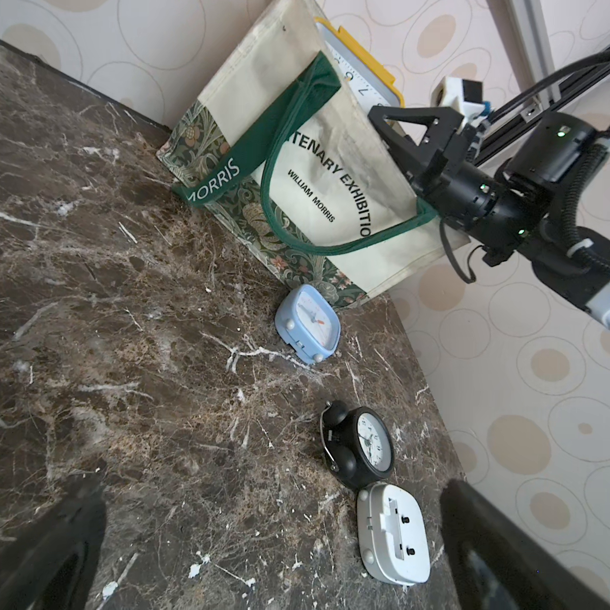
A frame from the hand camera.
the blue alarm clock at pixel column 306, row 321 left/right of gripper: Right
tool tip to the black alarm clock at pixel column 357, row 441 along axis: 223 mm
the black alarm clock at pixel column 357, row 441 lateral position vs fingertips: Right: 97 mm
left-right and up-down from the gripper axis to the canvas bag at pixel column 336, row 187: Right: 71 mm / up: 26 mm
